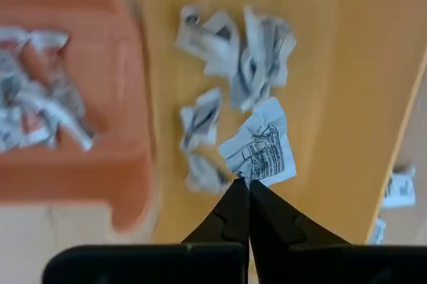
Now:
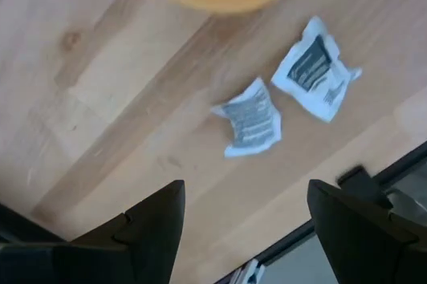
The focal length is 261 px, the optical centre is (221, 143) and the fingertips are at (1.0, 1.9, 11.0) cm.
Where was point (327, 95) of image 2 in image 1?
[400, 192]
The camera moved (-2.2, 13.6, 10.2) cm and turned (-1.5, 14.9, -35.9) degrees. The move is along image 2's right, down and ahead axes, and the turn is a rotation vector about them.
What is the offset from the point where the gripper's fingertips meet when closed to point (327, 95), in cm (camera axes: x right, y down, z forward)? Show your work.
Match in image 1: (400, 192)
Lens distortion: small
With the camera's turn undone = (400, 192) rotated by (1.5, -14.9, 35.9) degrees = (265, 246)
Disparity in y = 246 - 95 = 151 px
Pixels from centre = 246 - 143 = 103 px
Depth = (focal length * move down - pixels from centre * move ahead) / disparity = (261 * 13.6 - 103 * 10.2) / 151 = (3549.6 - 1050.6) / 151 = 2499 / 151 = 16.5 cm
Right of the camera = (x - centre x) * depth / focal length = (327 - 221) * 16.5 / 261 = 6.7 cm
Down from the camera = (y - centre y) * depth / focal length = (95 - 143) * 16.5 / 261 = -3.0 cm
Offset = (right, down, depth) - fingertips = (6.7, -3.0, 16.5) - (1.0, 1.9, 11.0) = (5.7, -4.9, 5.5) cm
Is that point where the fingertips would close? no
